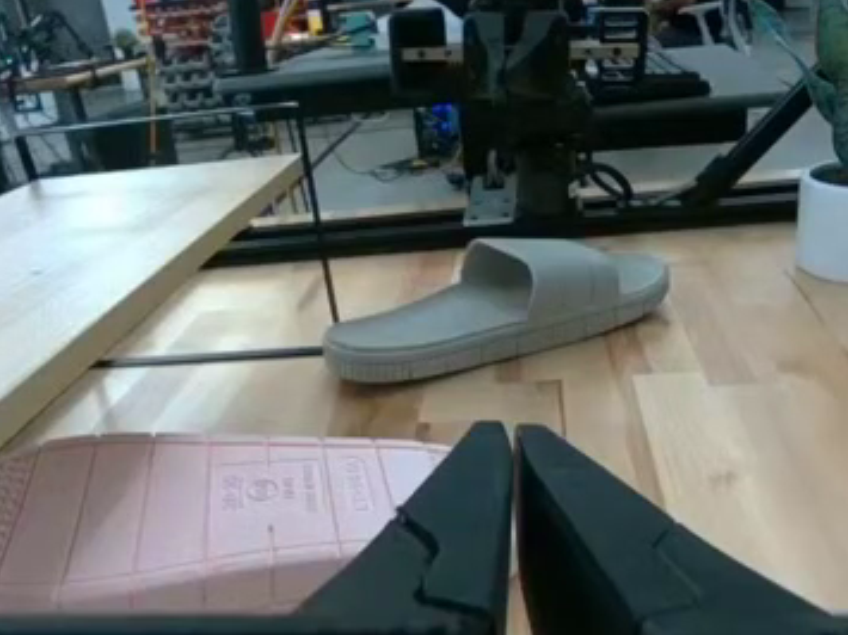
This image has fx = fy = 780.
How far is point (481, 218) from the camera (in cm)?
76.0
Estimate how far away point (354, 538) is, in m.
0.302
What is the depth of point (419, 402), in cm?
48.9
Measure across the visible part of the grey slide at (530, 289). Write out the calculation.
True size ~ 25.2 cm
Opposite edges: (326, 340), (657, 258)
Size in the image = sqrt((657 - 326)**2 + (340 - 258)**2) = 341 px
